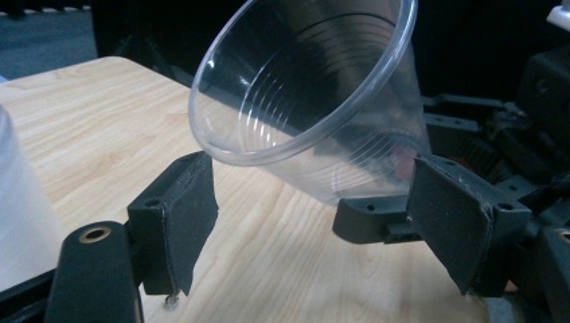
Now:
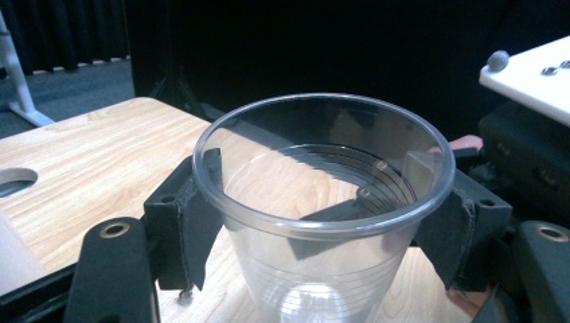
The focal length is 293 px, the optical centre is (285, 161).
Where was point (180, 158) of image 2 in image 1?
[161, 124]
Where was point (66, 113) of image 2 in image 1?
[15, 67]
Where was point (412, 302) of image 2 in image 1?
[385, 264]
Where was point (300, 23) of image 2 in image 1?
out of view
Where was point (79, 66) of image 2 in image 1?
[26, 13]
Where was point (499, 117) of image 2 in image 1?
moved
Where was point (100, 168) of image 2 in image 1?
[75, 132]
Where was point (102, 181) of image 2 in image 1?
[80, 145]
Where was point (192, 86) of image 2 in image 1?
[162, 47]
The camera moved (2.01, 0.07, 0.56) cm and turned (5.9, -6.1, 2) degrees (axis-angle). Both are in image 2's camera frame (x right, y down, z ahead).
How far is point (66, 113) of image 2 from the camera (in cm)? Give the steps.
In image 1: (15, 67)
Lens distortion: small
Corrected for the turn = (15, 67) rotated by (-5.9, 6.1, -2) degrees = (71, 114)
Shift in x = 71 - 66 = 5 px, too small to triangulate
Estimated depth ≈ 149.6 cm
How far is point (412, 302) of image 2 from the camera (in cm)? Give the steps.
In image 1: (385, 264)
Lens distortion: small
Corrected for the turn = (385, 264) rotated by (-5.9, 6.1, -2) degrees = (431, 300)
Shift in x = 431 - 412 = 19 px
Pixels from centre = 431 - 285 = 146 px
Depth = (focal length * move right - pixels from centre * move ahead) / shift = (293 * 2.01 - 146 * 0.56) / 19 = (588.93 - 81.76) / 19 = 507.17 / 19 = 26.7 cm
